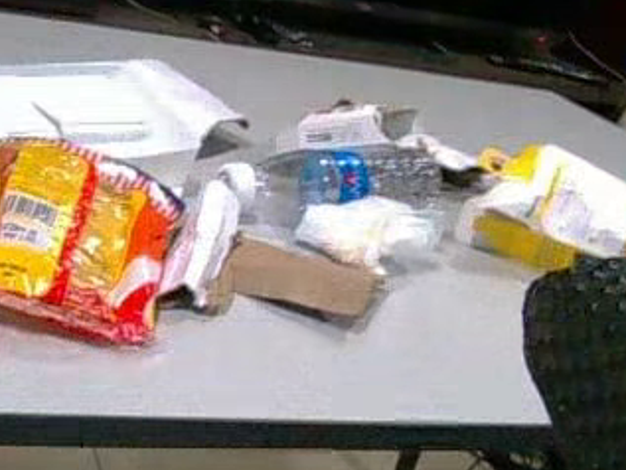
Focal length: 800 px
<question>Which sits closer to the camera, the spot at pixel <623, 307> or the spot at pixel <350, 285>, in this frame?</question>
<answer>the spot at pixel <623, 307></answer>
<question>What's the range from the camera to the snack bag near <58, 230>?</question>
<answer>35.7cm</answer>
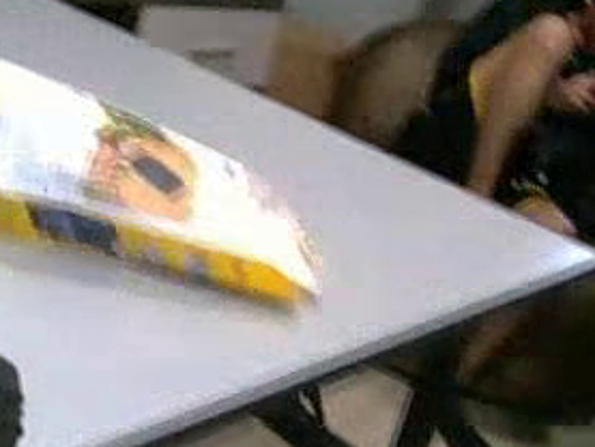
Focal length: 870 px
<question>Which sits closer to the camera, the spot at pixel <516, 218> or the spot at pixel <265, 400>, in this frame?</question>
<answer>the spot at pixel <265, 400></answer>
<question>What's the range from the camera to the spot at pixel <187, 353>?</question>
<answer>35.6cm</answer>
